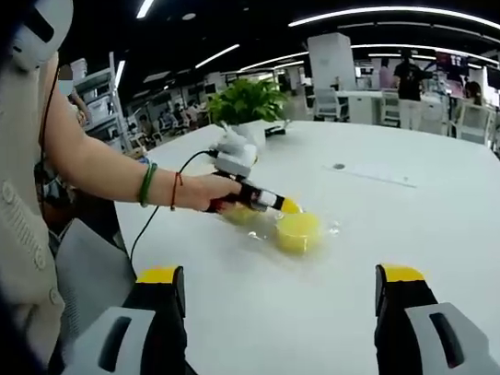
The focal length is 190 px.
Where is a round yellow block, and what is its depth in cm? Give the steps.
Location: (297, 229)
Endpoints: (277, 233), (319, 233)
Size in the image = 319 - 277 = 42 px
Actual size ≈ 7.0 cm
Depth = focal length × actual size / size in the image = 190 × 7.0 / 42 = 31.7 cm
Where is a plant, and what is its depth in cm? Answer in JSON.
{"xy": [248, 100], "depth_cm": 74.8}
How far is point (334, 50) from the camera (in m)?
4.415
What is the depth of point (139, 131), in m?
4.512
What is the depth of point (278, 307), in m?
0.234
